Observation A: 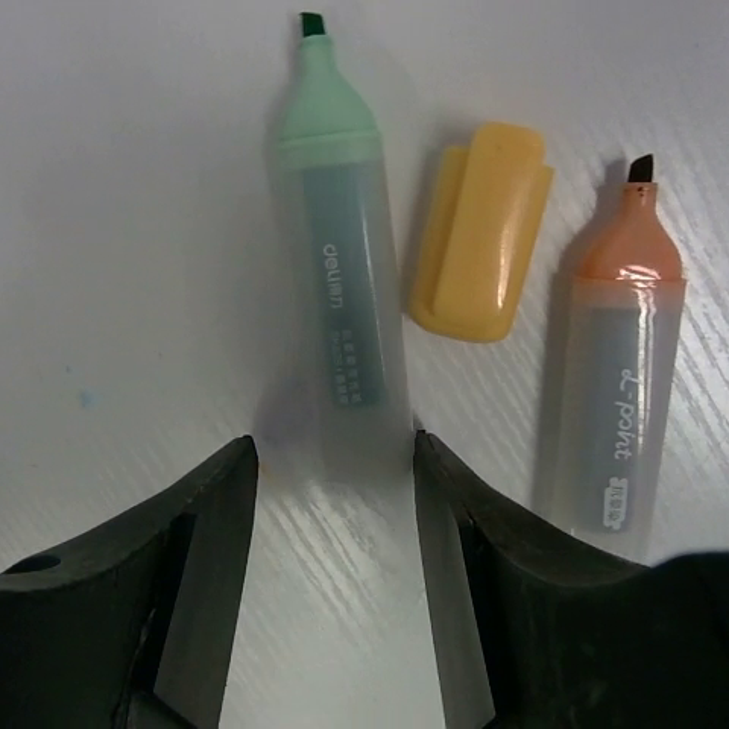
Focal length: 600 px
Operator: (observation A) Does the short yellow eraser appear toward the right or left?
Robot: right
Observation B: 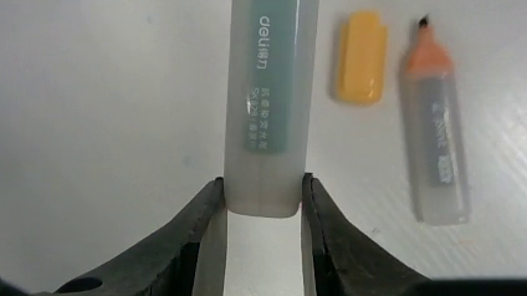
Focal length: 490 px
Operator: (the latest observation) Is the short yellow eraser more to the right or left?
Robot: right
